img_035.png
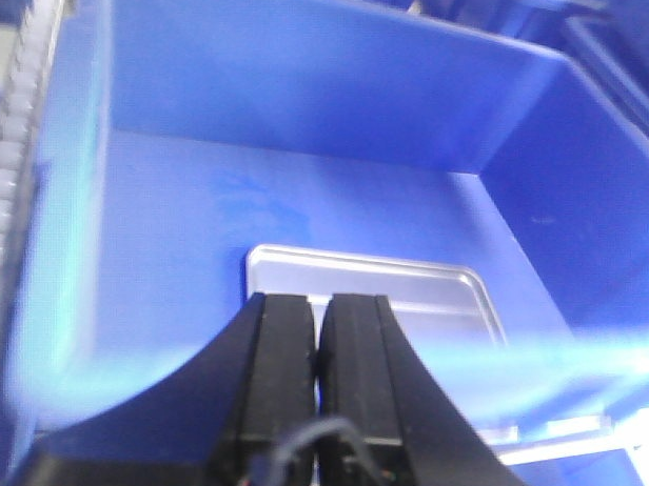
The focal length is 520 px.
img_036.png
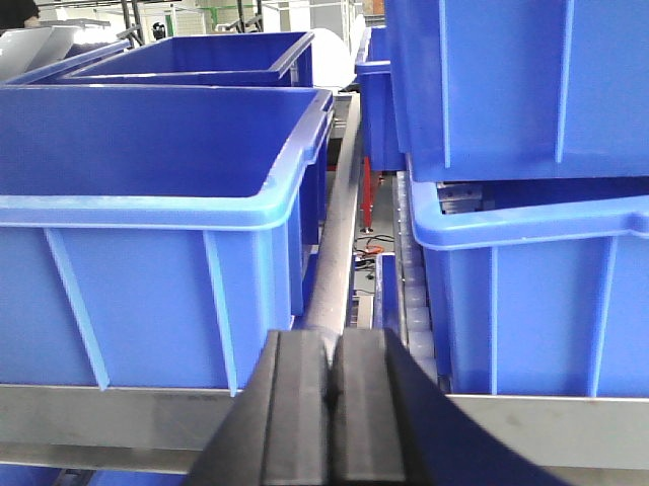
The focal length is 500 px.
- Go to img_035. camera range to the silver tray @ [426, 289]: 48 cm.
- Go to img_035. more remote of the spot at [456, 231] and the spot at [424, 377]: The spot at [456, 231].
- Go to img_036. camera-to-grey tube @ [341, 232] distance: 61 cm.
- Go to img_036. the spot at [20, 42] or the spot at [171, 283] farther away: The spot at [20, 42].
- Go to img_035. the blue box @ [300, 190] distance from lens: 51 cm.
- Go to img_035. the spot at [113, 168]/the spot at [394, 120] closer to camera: The spot at [113, 168].
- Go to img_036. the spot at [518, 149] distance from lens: 33 cm.
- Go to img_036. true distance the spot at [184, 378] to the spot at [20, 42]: 97 cm.
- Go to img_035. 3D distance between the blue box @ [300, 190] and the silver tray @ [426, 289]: 15 cm.
